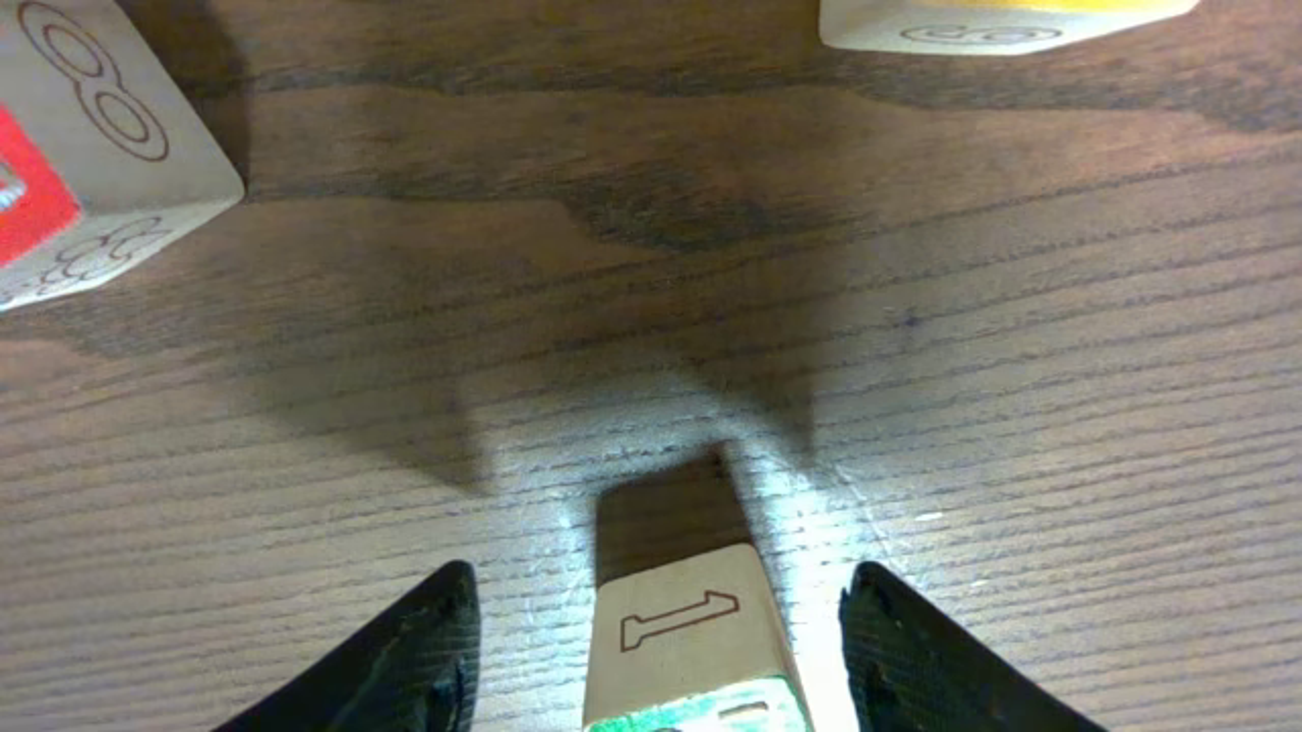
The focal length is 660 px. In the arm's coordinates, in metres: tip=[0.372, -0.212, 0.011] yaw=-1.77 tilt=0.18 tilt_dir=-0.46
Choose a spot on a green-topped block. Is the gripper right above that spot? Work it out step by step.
Green-topped block: pixel (688, 623)
Where the gripper would land: (645, 530)
Gap right in the image ≈ 0.005 m
Gap up in the image ≈ -0.005 m
Image right, in the arm's axes = (cos(yaw), sin(yaw)) = (cos(-1.77), sin(-1.77)) = (-0.198, -0.980)
Image up, in the arm's axes = (-sin(yaw), cos(yaw)) = (0.980, -0.198)
Move = gap right × image right + gap up × image up = 0.005 × (-0.198, -0.980) + (-0.005) × (0.980, -0.198) = (-0.006, -0.004) m
New position = tip + move = (0.372, -0.212) + (-0.006, -0.004) = (0.366, -0.216) m
Length of the move = √((-0.006)² + (-0.004)²) = 0.007 m
Lined up (within 0.02 m)? 0.007 < 0.02, so yes
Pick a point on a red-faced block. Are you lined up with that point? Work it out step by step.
Red-faced block: pixel (92, 123)
Where the gripper would land: (645, 530)
Gap right in the image ≈ -0.062 m
Gap up in the image ≈ 0.064 m
Image right, in the arm's axes = (cos(yaw), sin(yaw)) = (cos(-1.77), sin(-1.77)) = (-0.198, -0.980)
Image up, in the arm's axes = (-sin(yaw), cos(yaw)) = (0.980, -0.198)
Move = gap right × image right + gap up × image up = -0.062 × (-0.198, -0.980) + 0.064 × (0.980, -0.198) = (0.075, 0.048) m
New position = tip + move = (0.372, -0.212) + (0.075, 0.048) = (0.447, -0.164) m
Length of the move = √(0.075² + 0.048²) = 0.089 m
Lined up (within 0.02 m)? 0.089 ≥ 0.02, so no
